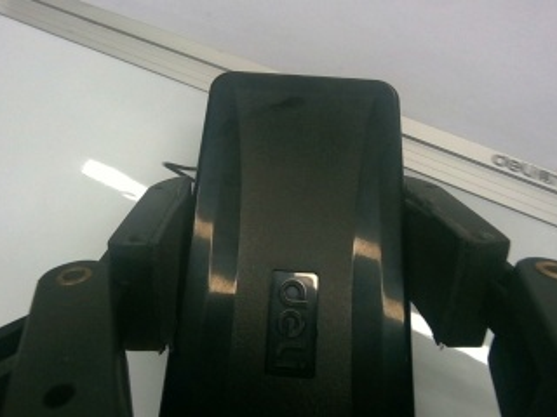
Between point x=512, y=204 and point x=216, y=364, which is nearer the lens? It's point x=216, y=364.
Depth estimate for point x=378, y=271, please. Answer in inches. Approximately 3.0 in.
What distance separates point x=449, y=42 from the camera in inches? It's about 6.0 in away.
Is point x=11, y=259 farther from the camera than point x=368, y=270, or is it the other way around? Point x=11, y=259 is farther.
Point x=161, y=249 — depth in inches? Maybe 2.6 in.
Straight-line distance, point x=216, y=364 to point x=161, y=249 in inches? Approximately 0.9 in.
